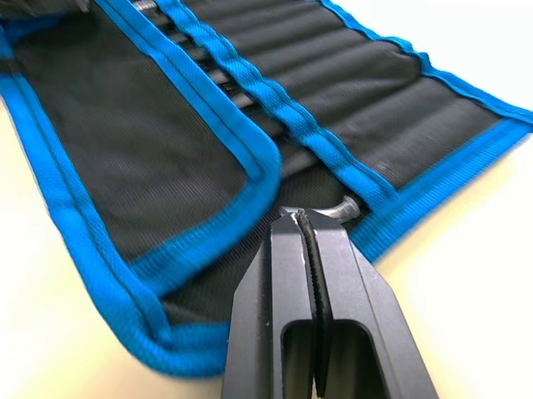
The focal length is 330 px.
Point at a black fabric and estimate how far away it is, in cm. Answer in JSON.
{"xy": [156, 170], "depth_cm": 11.6}
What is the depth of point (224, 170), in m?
0.118
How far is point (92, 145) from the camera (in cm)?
12.3
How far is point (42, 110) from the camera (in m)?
0.132
